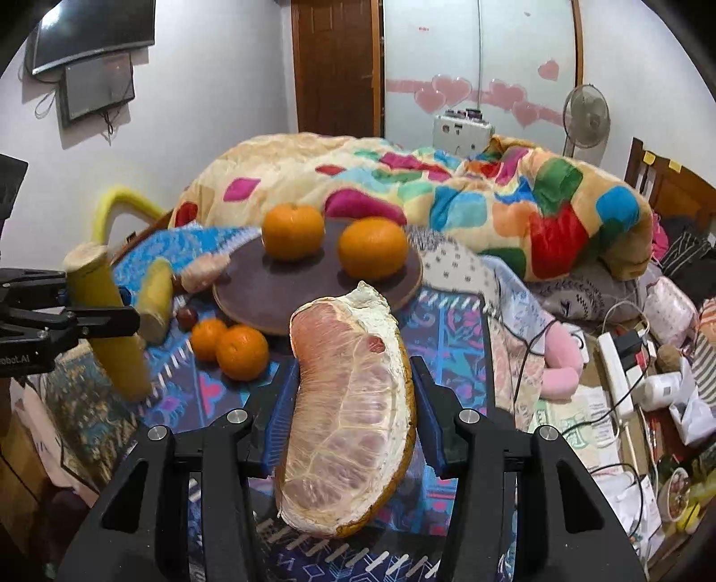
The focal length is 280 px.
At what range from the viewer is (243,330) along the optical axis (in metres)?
0.176

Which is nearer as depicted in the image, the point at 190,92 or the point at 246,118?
the point at 190,92

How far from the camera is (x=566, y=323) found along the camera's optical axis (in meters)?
0.449

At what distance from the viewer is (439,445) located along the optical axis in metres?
0.067

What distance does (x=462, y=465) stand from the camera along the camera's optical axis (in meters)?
0.061

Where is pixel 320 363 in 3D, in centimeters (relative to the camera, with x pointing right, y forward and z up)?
(-1.2, 11.1, -2.7)

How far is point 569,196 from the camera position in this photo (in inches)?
16.10

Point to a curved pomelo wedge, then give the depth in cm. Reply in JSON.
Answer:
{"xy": [354, 412], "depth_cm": 9.1}

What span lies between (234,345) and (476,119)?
1.853 metres

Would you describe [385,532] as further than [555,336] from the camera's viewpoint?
No

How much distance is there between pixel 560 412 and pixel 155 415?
481 mm

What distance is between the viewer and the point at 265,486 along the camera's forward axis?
0.120 m

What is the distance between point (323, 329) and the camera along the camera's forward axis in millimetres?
123

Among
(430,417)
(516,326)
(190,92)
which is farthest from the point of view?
(190,92)

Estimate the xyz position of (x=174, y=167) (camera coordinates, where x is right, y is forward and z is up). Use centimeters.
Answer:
(-102.7, 125.1, 75.6)

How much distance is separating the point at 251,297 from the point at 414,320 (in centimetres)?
14.2

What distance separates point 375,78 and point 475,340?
2049mm

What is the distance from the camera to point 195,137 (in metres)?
1.336
